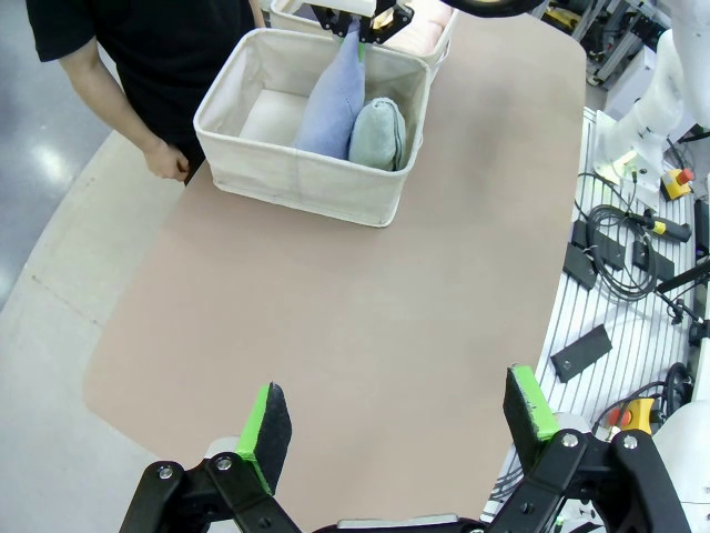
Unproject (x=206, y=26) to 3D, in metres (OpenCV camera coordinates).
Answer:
(-0.260, -0.433, 0.587)

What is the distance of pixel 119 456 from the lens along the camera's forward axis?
1183 millimetres

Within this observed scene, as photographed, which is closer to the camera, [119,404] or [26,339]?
[119,404]

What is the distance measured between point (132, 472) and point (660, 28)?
3.368 metres

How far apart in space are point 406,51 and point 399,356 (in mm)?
438

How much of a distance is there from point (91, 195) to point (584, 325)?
1.833 m

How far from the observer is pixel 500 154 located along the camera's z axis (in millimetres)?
656

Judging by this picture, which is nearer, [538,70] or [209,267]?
[209,267]

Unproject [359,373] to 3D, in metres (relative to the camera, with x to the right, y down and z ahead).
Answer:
(0.008, 0.135, 0.520)

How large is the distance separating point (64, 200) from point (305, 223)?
1523mm

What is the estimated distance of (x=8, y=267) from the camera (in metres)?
1.341

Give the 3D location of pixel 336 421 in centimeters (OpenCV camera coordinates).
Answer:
(-2.2, 19.5, 49.8)

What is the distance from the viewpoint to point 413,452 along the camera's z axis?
1.620ft

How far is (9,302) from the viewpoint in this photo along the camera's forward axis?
1284 millimetres

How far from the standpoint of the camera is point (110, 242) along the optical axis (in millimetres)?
1421

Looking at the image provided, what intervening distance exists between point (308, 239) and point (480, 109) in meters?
0.411

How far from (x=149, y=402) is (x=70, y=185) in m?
1.538

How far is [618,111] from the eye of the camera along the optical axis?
6.072 ft

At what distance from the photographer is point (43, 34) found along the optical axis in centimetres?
39.9

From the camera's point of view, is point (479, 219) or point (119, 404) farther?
point (479, 219)

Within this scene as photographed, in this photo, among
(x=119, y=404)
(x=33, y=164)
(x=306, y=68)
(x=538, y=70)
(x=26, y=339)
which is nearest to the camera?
(x=119, y=404)

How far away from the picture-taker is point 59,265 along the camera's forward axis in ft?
4.479

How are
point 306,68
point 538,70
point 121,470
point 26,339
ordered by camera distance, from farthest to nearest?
point 26,339
point 121,470
point 538,70
point 306,68
